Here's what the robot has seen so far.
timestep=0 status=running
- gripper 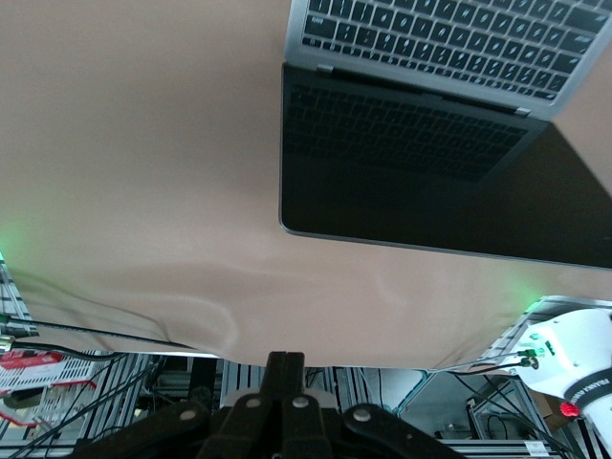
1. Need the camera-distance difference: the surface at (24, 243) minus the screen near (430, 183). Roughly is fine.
19 centimetres.
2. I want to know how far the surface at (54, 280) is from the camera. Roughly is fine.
Maybe 51 centimetres.
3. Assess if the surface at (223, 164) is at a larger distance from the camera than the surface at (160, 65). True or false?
True.
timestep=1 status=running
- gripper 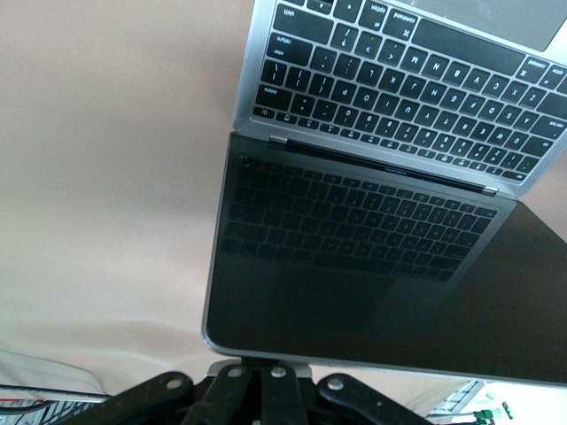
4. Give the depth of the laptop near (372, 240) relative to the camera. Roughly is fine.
About 22 centimetres from the camera.
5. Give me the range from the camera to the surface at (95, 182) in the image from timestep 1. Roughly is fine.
It's 31 centimetres away.
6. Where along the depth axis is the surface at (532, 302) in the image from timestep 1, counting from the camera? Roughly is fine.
Estimated at 21 centimetres.
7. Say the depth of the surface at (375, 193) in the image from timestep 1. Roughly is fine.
It's roughly 27 centimetres from the lens.
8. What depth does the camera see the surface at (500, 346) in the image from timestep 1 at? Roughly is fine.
Looks like 18 centimetres.
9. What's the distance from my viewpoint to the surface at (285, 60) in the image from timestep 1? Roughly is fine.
That's 25 centimetres.
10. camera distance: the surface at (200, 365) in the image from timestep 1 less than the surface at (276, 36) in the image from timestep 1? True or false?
False.
